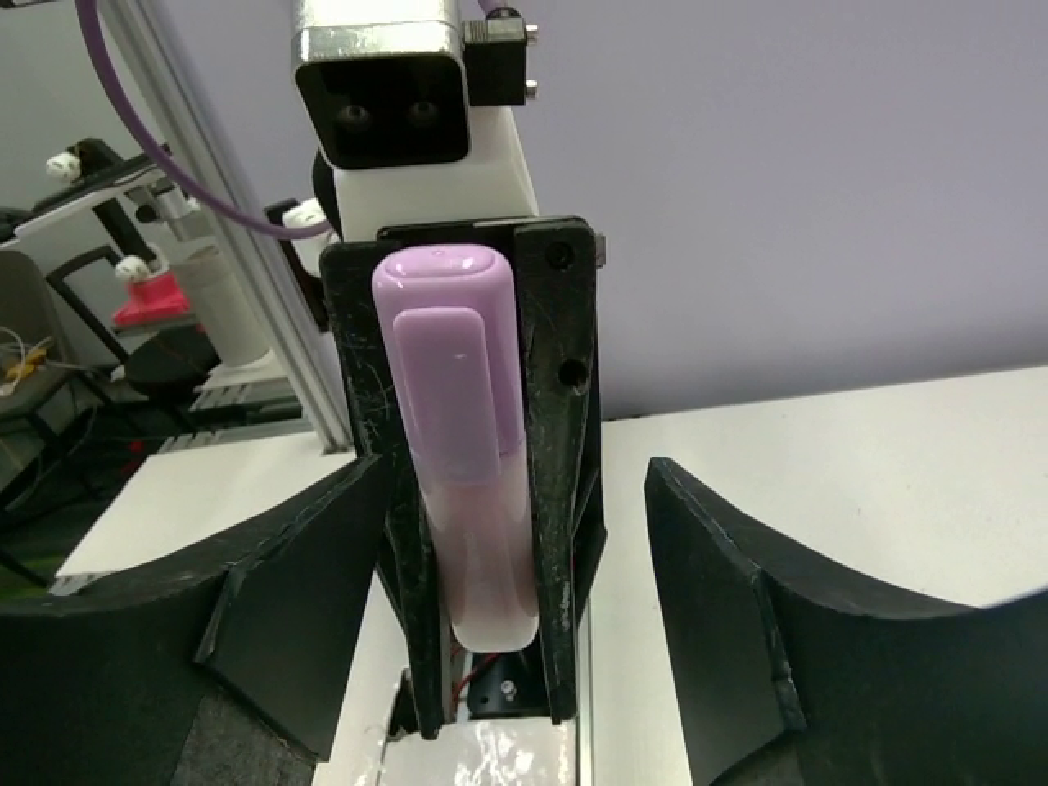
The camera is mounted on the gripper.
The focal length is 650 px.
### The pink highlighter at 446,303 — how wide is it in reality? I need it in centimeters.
2.2 centimeters

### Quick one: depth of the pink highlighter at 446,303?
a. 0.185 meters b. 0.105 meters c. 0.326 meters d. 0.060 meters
b

